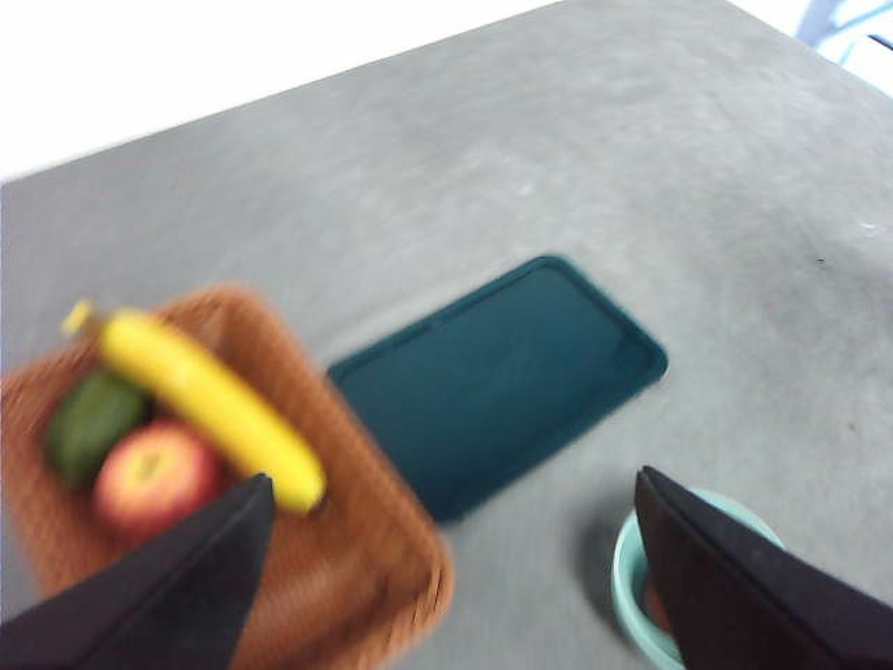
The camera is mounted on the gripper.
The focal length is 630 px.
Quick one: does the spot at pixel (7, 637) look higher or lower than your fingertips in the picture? lower
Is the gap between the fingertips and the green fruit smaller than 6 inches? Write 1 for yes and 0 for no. 0
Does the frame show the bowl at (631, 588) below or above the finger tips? below
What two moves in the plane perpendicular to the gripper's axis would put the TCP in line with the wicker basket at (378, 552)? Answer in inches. left: 2.1 inches, then down: 8.2 inches
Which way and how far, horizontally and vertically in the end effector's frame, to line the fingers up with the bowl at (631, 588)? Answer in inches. right: 4.6 inches, then down: 9.5 inches
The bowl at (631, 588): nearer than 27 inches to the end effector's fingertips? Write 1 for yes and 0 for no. 1
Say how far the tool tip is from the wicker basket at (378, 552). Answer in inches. 12.5 inches
